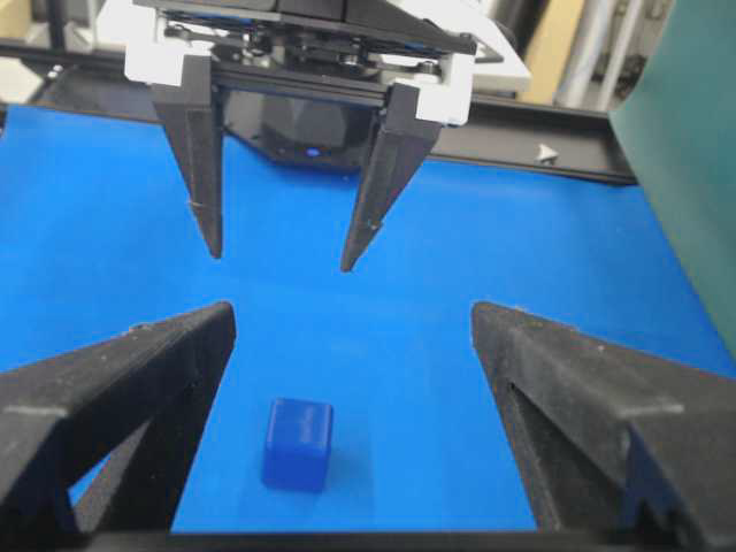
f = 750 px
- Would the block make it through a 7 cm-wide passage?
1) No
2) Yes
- 2)
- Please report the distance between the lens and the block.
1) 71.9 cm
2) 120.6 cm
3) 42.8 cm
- 3)
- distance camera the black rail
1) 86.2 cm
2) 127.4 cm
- 1)
